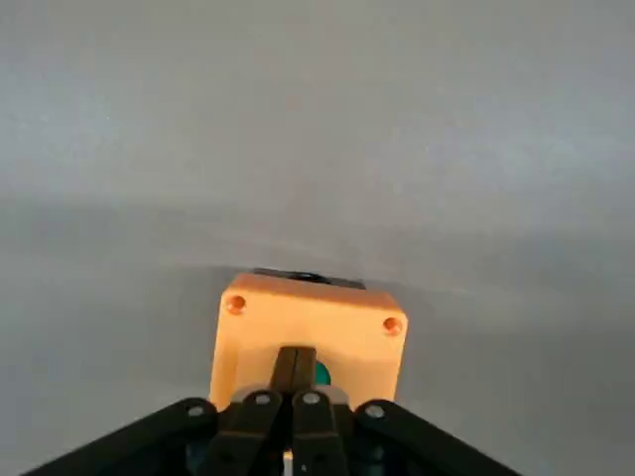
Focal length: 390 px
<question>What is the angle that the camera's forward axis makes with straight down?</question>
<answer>~6°.</answer>
